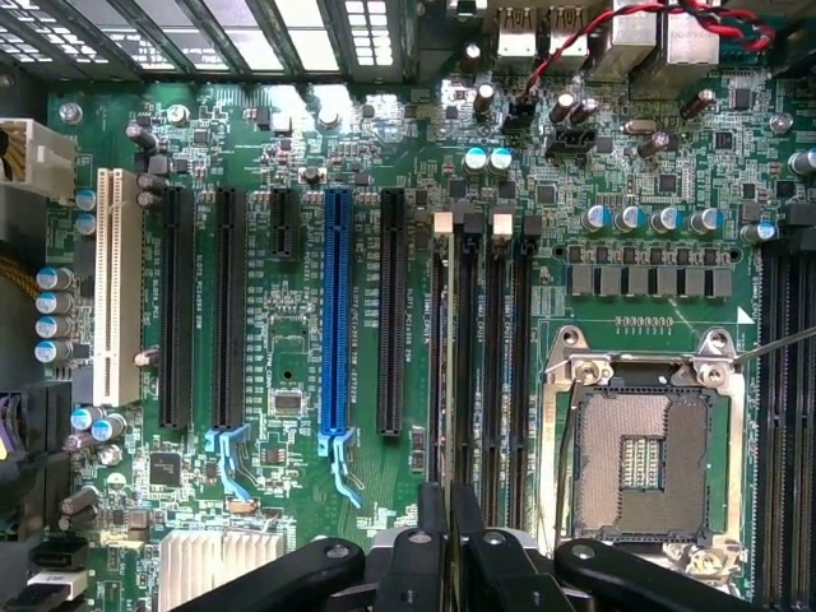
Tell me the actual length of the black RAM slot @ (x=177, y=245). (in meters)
0.089 m
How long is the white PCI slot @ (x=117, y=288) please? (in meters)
0.085 m
